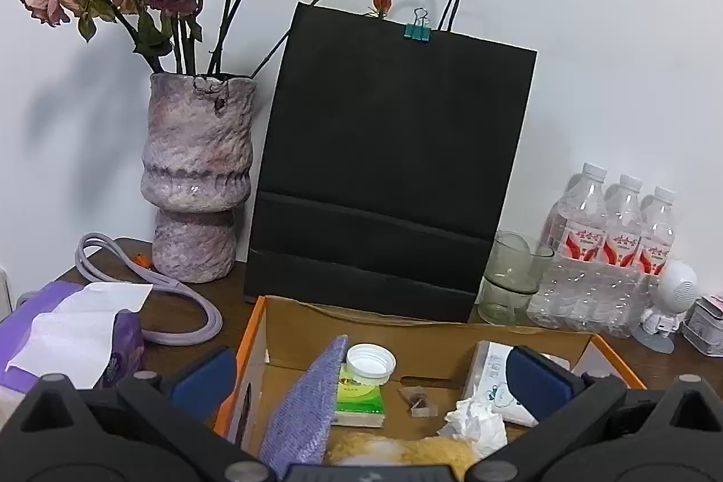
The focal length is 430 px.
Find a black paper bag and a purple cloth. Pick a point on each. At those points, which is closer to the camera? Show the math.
Black paper bag: at (391, 141), depth ≈ 41.3 cm
Purple cloth: at (310, 410), depth ≈ 22.1 cm
Compare the depths: 22.1 < 41.3
Closer to the camera: purple cloth
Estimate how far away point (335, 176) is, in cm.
42.4
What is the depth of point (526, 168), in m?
0.520
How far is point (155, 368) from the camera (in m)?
0.325
